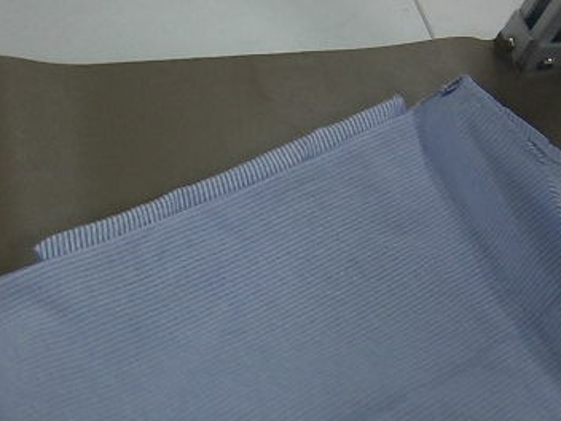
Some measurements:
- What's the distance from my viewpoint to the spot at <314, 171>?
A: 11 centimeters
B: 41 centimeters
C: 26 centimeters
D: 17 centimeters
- B
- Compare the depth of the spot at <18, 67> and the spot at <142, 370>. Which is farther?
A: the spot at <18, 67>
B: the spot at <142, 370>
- A
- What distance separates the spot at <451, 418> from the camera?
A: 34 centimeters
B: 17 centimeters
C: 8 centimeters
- A
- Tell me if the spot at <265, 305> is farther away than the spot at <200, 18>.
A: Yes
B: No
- B
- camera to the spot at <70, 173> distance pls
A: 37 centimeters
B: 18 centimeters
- A
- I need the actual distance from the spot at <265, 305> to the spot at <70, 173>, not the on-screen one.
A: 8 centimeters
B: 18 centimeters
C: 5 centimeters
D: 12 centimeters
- D
